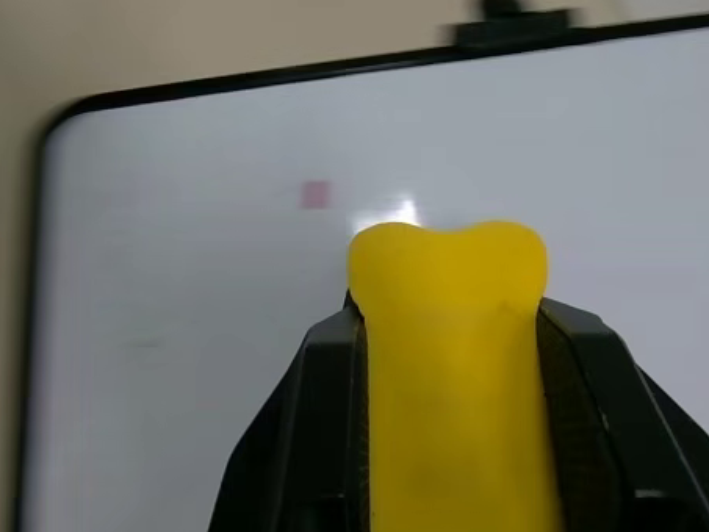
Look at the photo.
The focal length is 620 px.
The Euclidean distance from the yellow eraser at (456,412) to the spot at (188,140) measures 3 in.
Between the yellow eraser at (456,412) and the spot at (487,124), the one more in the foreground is the yellow eraser at (456,412).
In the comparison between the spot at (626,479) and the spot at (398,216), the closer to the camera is the spot at (626,479).
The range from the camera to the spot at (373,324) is 4 in.
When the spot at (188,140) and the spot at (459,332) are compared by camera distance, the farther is the spot at (188,140).
